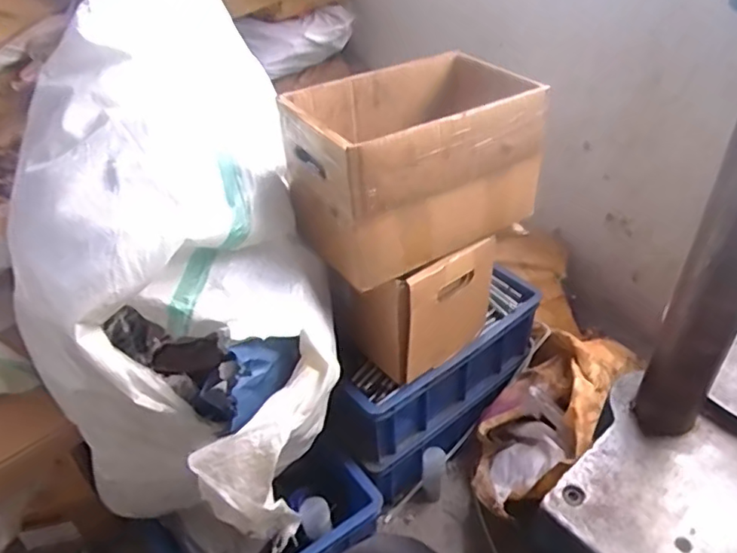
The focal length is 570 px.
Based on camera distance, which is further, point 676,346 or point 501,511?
point 501,511

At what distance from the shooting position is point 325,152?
2.072 feet

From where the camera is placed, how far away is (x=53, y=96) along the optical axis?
32.32 inches

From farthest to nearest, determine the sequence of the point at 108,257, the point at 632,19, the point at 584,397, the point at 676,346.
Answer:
the point at 632,19 > the point at 584,397 > the point at 108,257 > the point at 676,346

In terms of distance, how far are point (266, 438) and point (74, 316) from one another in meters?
0.24

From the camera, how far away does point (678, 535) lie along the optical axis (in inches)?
19.87

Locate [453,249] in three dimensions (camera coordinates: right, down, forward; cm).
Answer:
(11.7, -3.7, 76.3)

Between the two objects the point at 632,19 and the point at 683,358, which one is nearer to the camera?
the point at 683,358

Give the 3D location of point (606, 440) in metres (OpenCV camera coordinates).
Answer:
(0.253, 0.173, 0.586)

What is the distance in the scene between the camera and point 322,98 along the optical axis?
74.1 cm

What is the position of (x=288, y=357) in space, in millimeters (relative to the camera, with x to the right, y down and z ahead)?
(-90, 93, 676)

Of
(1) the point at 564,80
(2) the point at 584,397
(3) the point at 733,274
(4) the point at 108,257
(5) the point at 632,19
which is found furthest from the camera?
(1) the point at 564,80

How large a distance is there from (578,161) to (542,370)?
0.47 m

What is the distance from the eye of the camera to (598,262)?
4.148 feet

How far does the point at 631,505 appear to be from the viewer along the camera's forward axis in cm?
53.1

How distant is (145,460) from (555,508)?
50.5cm

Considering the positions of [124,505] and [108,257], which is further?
[124,505]

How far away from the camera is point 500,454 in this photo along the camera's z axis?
978 mm

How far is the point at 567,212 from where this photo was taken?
1.27m

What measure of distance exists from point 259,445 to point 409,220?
304 millimetres

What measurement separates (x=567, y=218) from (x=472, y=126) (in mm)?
699

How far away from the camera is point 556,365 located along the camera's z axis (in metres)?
0.98

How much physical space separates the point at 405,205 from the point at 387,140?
91 mm
